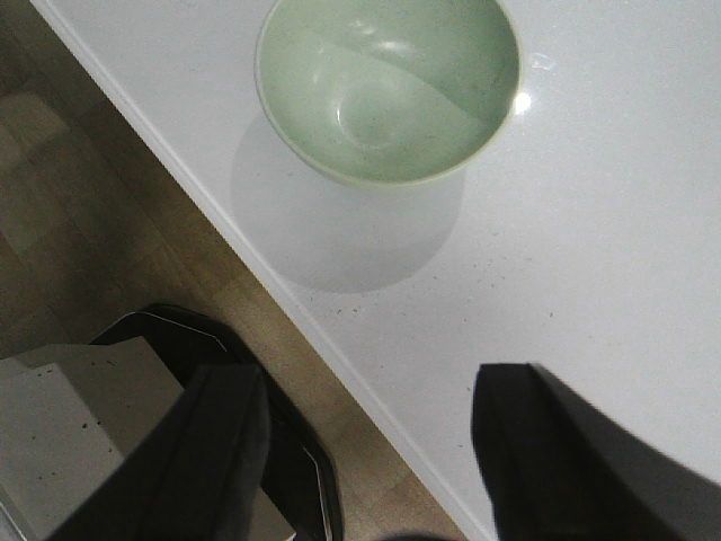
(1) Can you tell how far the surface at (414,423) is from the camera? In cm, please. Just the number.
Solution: 29.5
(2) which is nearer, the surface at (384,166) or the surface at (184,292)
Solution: surface at (384,166)
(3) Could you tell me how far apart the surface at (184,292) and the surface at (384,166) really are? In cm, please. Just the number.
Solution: 95.0
